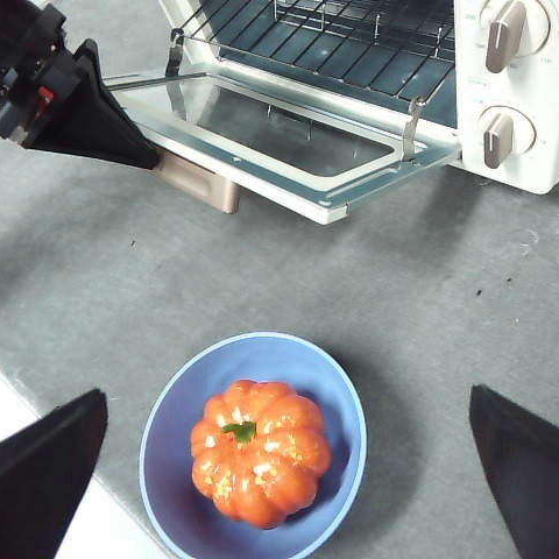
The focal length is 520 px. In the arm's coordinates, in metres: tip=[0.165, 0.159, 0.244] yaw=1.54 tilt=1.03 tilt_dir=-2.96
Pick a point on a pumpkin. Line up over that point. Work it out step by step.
Pumpkin: at (256, 452)
Spot straight below the gripper: (412, 553)
Gap right in the image ≈ -0.071 m
Gap up in the image ≈ 0.044 m
Image right, in the arm's axes = (cos(yaw), sin(yaw)) = (cos(1.54), sin(1.54)) = (0.031, 1.000)
Image up, in the arm's axes = (-sin(yaw), cos(yaw)) = (-1.000, 0.031)
Move = gap right * image right + gap up * image up = -0.071 * (0.031, 1.000) + 0.044 * (-1.000, 0.031) = (-0.046, -0.070) m
Target = tip + move = (0.165, 0.159) + (-0.046, -0.070) = (0.119, 0.089) m
Distance to move = sqrt((-0.046)^2 + (-0.070)^2) = 0.084 m
Lined up to begin with (within 0.02 m)? 0.084 >= 0.02, so no
